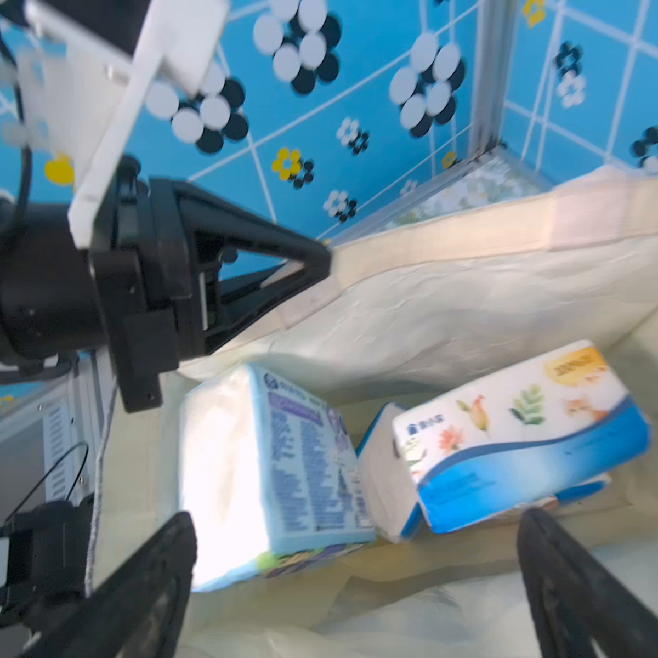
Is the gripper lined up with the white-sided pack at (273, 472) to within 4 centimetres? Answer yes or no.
No
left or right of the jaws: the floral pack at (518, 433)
Right
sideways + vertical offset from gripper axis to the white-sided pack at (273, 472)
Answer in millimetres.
40 millimetres to the left and 66 millimetres down
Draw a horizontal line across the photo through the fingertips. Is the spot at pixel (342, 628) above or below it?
Below
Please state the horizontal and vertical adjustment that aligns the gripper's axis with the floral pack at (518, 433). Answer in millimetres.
97 millimetres to the right and 62 millimetres down
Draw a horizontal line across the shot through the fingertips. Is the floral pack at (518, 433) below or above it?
Above
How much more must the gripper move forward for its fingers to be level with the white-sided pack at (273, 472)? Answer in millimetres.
Roughly 78 millimetres
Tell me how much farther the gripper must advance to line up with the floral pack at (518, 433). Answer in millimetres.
Roughly 103 millimetres
